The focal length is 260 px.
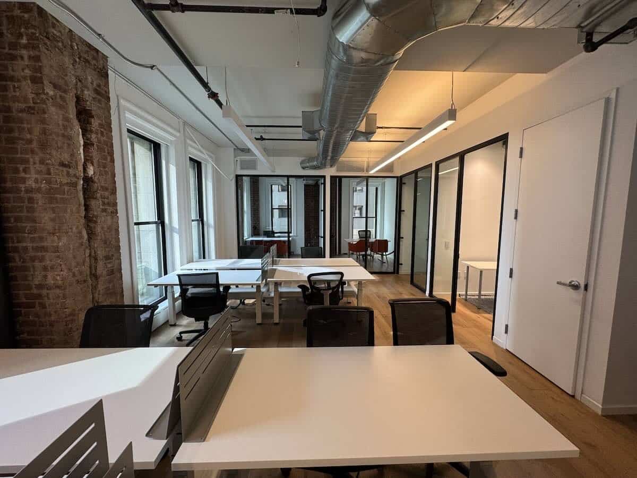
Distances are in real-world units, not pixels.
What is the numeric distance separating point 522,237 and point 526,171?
2.33ft

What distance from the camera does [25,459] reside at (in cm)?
88

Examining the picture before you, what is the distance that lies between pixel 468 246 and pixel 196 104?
207 inches

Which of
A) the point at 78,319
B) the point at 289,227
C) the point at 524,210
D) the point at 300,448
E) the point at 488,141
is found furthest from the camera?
the point at 289,227

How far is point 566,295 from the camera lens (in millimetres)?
2309

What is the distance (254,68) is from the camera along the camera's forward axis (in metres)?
2.86

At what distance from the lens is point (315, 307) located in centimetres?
177

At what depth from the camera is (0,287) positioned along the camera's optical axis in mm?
2039

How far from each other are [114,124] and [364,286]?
5011mm

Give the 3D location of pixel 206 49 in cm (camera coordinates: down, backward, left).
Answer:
(-166, -223, 98)

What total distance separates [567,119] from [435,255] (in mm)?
3025

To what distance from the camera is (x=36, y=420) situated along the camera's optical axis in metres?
1.05

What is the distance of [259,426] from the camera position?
1.05 metres

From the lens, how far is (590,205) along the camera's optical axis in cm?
209

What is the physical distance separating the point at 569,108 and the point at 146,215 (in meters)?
5.13

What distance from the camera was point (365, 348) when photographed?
169 centimetres

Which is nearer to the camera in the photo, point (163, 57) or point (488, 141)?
point (163, 57)

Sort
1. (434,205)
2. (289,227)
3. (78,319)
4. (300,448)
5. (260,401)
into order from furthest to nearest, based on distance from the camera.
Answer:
(289,227), (434,205), (78,319), (260,401), (300,448)

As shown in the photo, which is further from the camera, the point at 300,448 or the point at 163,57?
the point at 163,57

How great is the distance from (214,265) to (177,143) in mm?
2165

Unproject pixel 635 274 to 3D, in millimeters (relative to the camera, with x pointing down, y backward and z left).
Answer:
(272, -1940, -2406)

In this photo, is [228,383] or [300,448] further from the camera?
[228,383]

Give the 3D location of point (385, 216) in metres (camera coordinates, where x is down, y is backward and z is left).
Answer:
(-0.64, -7.43, -1.93)
